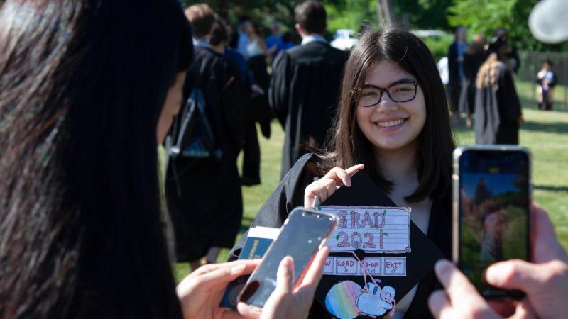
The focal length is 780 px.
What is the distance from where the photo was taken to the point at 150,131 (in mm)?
1380

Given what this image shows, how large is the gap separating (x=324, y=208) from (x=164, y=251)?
44.9 inches

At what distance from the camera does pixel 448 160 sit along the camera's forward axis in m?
2.95

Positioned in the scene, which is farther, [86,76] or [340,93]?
[340,93]

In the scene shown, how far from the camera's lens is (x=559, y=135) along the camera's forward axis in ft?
55.5

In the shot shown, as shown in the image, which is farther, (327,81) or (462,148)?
(327,81)

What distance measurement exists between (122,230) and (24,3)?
43 cm

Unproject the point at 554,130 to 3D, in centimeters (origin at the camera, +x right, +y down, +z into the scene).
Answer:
(619, -66, 1791)

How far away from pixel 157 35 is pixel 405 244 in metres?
1.37

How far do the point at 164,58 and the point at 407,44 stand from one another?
70.2 inches

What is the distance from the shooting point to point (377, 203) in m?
2.55

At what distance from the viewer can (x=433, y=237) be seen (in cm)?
272

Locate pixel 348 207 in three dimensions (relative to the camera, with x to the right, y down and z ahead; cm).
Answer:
(21, 15, 253)

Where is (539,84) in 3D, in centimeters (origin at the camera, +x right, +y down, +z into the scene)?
(794, -235, 2438)

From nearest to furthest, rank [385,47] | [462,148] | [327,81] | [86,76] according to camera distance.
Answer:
[86,76] → [462,148] → [385,47] → [327,81]

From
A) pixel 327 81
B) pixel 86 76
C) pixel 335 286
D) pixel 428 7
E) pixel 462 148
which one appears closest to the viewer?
pixel 86 76

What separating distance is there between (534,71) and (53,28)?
27.1 m

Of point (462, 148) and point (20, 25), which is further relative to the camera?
point (462, 148)

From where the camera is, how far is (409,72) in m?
3.02

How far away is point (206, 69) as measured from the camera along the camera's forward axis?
642 centimetres

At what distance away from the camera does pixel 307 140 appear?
7.27 m

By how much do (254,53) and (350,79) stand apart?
12463mm

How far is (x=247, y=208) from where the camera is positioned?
8922mm
